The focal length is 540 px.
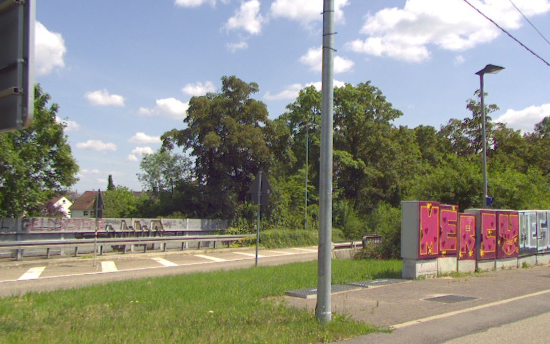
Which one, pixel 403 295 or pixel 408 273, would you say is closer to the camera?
pixel 403 295

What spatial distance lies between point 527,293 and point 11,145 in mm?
18157

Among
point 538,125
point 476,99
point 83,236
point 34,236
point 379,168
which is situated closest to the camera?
point 34,236

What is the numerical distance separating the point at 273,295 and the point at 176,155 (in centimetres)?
2851

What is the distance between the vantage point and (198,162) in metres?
35.0

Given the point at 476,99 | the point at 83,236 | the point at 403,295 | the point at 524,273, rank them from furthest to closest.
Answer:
the point at 476,99 → the point at 83,236 → the point at 524,273 → the point at 403,295

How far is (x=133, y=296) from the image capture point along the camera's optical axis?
8539 mm

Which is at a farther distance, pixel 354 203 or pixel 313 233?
pixel 354 203

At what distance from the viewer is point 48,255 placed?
21.9 meters

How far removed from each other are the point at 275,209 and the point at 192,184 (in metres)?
6.60

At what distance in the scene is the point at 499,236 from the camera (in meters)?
12.7

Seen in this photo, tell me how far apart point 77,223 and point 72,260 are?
2.68 m

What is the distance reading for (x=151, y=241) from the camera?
25.4m

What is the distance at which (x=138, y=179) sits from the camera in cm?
3481

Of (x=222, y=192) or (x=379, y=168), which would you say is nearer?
(x=222, y=192)

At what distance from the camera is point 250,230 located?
34075 millimetres

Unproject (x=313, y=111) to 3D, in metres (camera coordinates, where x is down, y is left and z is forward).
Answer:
(-4.81, -3.12, 45.14)

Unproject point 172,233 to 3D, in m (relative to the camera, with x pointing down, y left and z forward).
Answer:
(3.18, 5.50, 28.20)

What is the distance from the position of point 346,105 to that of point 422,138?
28332mm

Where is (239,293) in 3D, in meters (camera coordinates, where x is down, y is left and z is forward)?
(1.71, 0.53, 7.72)

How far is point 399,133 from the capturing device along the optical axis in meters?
48.7

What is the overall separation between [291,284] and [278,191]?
27929 mm

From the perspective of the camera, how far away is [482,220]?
39.9 feet
